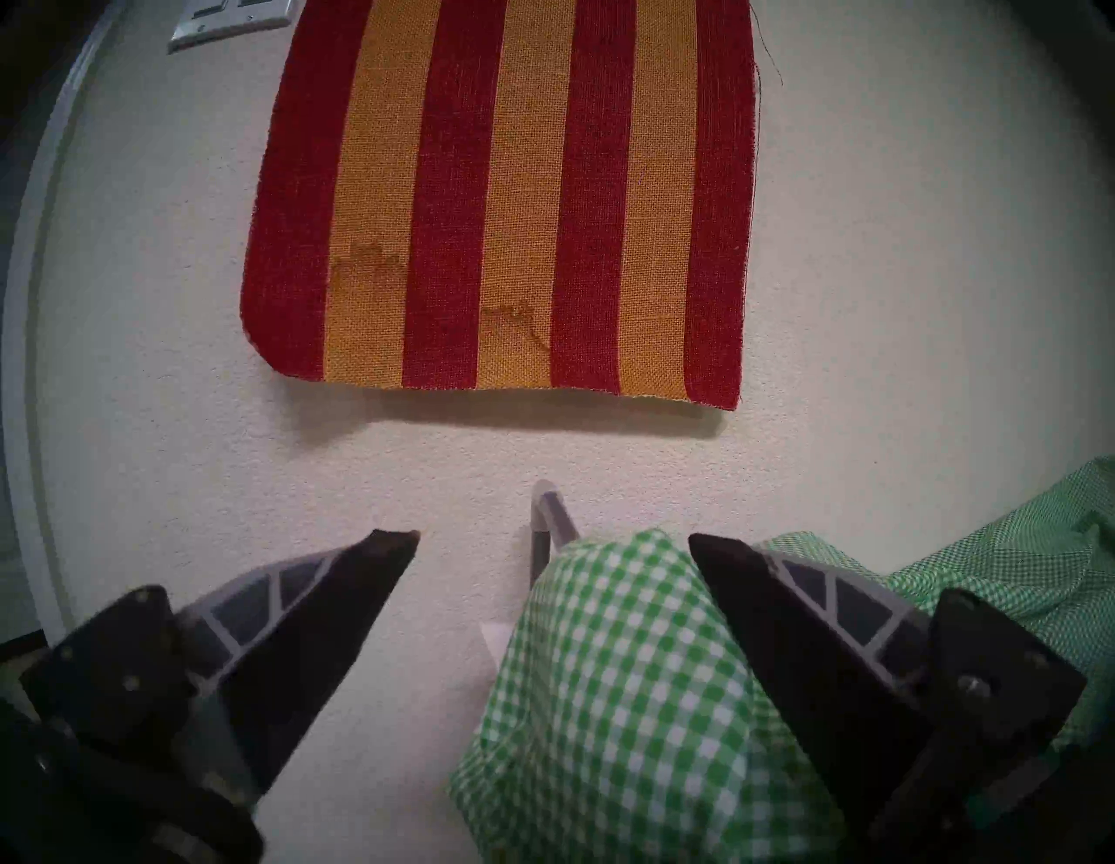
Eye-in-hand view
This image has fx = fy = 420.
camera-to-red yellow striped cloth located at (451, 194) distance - 27.2 cm
